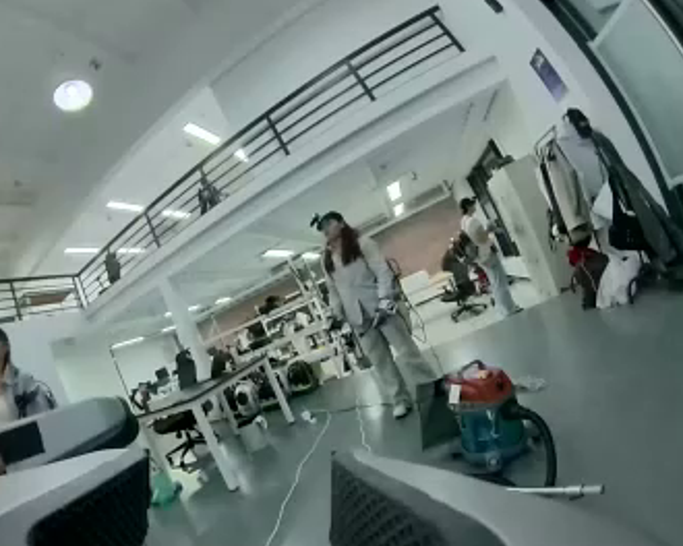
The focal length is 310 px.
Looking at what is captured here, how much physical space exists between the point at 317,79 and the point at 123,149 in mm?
3817

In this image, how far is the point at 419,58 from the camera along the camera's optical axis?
3768 millimetres

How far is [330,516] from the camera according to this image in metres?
1.338

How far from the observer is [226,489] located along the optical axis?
6.180ft

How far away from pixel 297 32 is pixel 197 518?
582.6cm

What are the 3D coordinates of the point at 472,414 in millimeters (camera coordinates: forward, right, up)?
(1343, 611, -605)

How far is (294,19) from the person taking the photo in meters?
4.091

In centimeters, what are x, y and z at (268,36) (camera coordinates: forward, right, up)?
(410.6, -86.7, 360.4)

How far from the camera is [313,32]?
4052mm

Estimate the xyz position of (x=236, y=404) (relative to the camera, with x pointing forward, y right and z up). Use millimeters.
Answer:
(3693, -1295, -1728)

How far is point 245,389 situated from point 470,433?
305.3cm

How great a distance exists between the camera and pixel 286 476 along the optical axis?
1.865m

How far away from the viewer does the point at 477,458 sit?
4.403 ft

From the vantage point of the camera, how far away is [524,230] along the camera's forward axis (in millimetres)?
4158

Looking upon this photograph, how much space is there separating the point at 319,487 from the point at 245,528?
0.499 metres

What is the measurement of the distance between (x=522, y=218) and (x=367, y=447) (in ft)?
11.549

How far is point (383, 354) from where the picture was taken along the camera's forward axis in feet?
8.295
